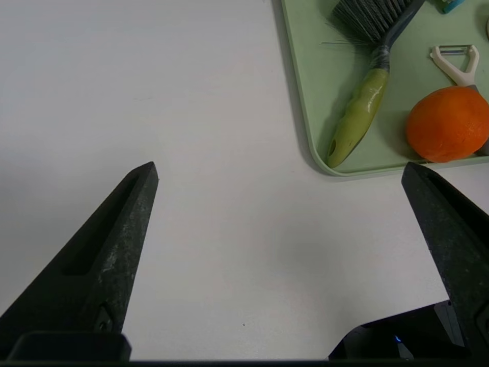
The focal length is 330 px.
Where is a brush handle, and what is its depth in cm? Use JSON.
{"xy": [354, 124], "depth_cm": 31.8}
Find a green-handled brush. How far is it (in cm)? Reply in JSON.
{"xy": [374, 19], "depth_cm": 34.3}
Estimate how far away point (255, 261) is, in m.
0.30
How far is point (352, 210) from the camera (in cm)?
33.3
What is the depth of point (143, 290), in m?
0.27
